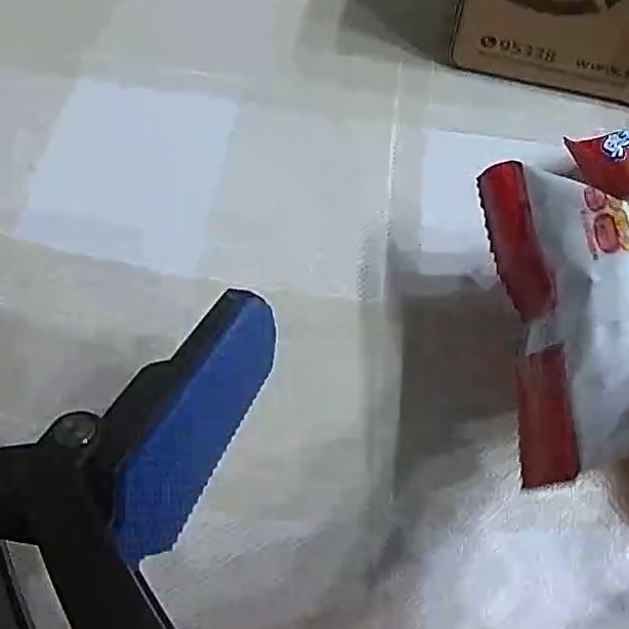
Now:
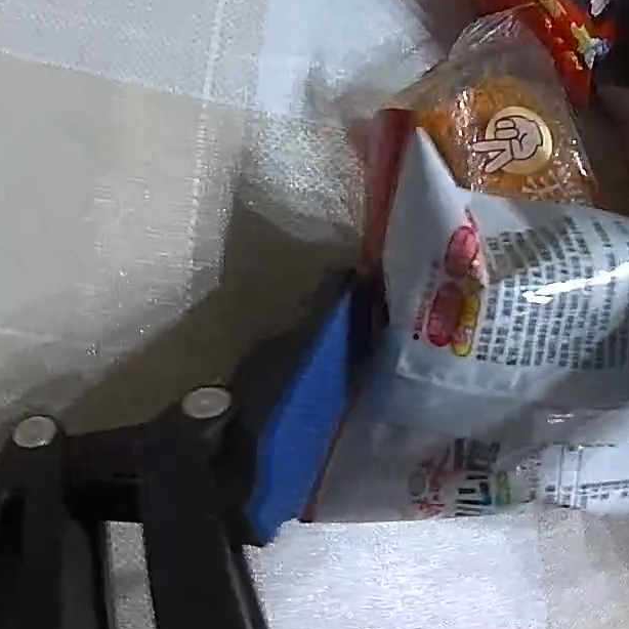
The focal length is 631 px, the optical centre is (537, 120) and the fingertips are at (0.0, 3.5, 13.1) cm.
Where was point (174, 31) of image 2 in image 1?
[351, 253]
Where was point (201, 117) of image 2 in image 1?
[380, 315]
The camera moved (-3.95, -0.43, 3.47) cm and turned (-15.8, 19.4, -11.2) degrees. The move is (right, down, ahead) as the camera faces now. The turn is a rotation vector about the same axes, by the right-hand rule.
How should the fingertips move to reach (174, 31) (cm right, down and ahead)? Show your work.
Same point in image 1: (351, 253)
Lens distortion: too large to triangulate
Estimated depth ≈ 14.5 cm
Right of the camera ≈ -9.5 cm
Down from the camera ≈ -2.3 cm
From the fingertips = (right, down, depth) − fingertips = (-9.5, -2.3, 14.5) − (0.0, 3.5, 13.1) = (-9.5, -5.8, 1.4) cm
Between the fingers? no
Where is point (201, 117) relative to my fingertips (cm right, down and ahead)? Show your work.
Same point in image 1: (380, 315)
Lens distortion: too large to triangulate
Estimated depth ≈ 14.3 cm
Right of the camera ≈ -8.5 cm
Down from the camera ≈ -0.1 cm
From the fingertips = (right, down, depth) − fingertips = (-8.5, -0.1, 14.3) − (0.0, 3.5, 13.1) = (-8.5, -3.6, 1.2) cm
Between the fingers? no
